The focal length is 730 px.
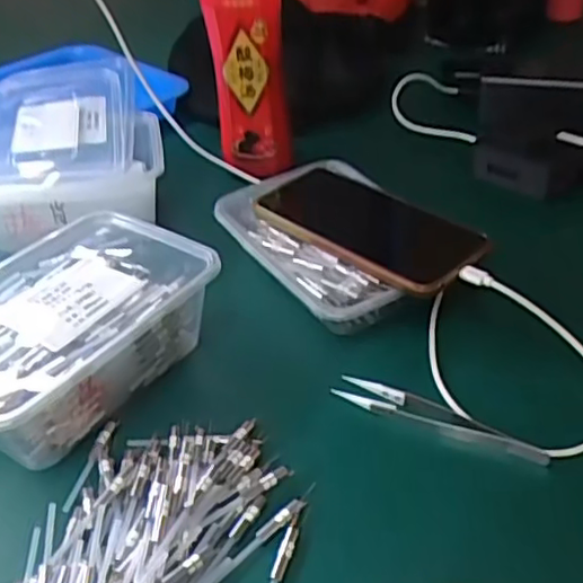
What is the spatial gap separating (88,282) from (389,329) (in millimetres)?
193

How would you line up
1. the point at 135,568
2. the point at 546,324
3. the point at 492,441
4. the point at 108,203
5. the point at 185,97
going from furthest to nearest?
the point at 185,97 → the point at 108,203 → the point at 546,324 → the point at 492,441 → the point at 135,568

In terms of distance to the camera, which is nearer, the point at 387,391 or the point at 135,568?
the point at 135,568

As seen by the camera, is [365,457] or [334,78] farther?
[334,78]

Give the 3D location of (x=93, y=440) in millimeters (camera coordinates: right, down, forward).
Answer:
(-113, 85, 422)

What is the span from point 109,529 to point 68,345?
0.104 m

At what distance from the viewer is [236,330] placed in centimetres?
49.2

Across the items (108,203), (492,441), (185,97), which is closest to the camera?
(492,441)

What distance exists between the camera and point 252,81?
0.611 m

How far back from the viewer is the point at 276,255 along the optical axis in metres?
0.520

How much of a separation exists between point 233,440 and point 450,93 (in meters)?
0.488

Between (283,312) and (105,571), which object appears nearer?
(105,571)

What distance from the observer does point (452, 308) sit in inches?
18.73

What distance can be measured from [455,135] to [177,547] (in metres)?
0.461

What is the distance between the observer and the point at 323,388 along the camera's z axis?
0.447 metres

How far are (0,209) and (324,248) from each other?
241mm

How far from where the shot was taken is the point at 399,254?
1.661 ft

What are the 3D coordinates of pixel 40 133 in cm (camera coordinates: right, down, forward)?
(-20.3, -12.8, 60.4)

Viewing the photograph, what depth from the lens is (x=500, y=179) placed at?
2.076ft

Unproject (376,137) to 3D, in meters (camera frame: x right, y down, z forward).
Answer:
(0.085, -0.155, 0.737)

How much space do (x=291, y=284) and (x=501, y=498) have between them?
193 mm

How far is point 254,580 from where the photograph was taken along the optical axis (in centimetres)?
34.7

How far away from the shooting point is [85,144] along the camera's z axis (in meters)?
0.593
